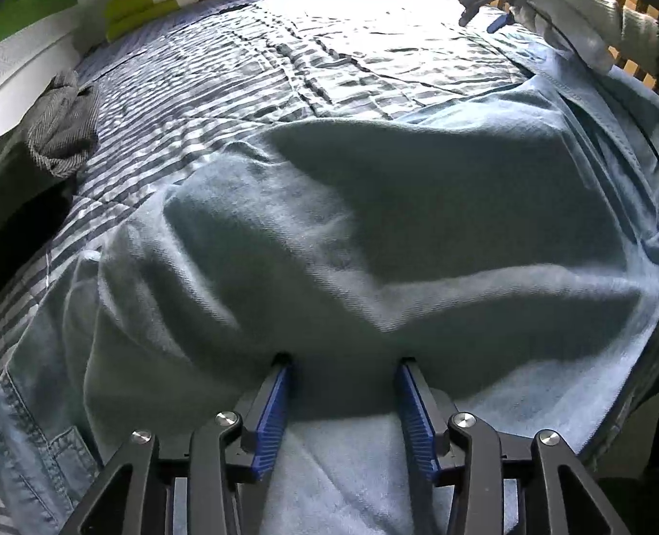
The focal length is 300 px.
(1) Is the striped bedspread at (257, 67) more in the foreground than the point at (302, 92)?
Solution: no
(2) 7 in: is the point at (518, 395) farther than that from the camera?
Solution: no
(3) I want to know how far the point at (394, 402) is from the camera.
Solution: 0.109 m or so.
